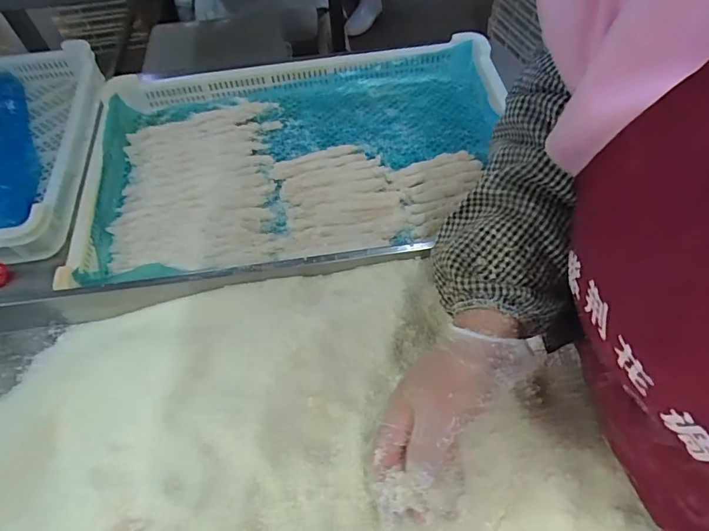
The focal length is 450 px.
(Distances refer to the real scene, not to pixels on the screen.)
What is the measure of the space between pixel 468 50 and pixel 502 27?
1.372 metres

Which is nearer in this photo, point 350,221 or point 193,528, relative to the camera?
point 193,528

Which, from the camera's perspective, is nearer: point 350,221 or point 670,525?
point 670,525

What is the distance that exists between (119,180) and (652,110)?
642 mm

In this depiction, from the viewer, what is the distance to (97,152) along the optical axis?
2.077 feet

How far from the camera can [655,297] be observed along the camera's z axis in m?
0.208

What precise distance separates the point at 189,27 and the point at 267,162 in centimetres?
140.4

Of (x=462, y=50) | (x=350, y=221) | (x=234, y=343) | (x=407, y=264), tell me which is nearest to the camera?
(x=234, y=343)

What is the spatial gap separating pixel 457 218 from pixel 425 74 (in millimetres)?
469

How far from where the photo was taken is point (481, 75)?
2.329 feet

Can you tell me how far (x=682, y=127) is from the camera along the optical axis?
20.1 centimetres

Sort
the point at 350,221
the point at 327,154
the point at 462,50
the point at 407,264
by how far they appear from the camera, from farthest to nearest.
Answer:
the point at 462,50, the point at 327,154, the point at 350,221, the point at 407,264

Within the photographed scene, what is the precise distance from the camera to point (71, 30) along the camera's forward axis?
2.157 meters

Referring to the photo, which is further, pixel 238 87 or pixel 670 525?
pixel 238 87

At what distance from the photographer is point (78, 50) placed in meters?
0.740

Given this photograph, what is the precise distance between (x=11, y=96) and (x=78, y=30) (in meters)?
1.857

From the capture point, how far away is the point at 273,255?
1.840 feet

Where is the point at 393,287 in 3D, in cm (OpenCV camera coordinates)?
(4.0, 2.3, 47.4)

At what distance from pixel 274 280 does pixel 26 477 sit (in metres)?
0.292

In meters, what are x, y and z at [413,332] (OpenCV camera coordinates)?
(0.059, 0.067, 0.451)

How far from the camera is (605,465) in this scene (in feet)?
1.239

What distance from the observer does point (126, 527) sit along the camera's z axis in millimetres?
381

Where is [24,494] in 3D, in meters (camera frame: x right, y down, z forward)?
(-0.300, 0.208, 0.413)
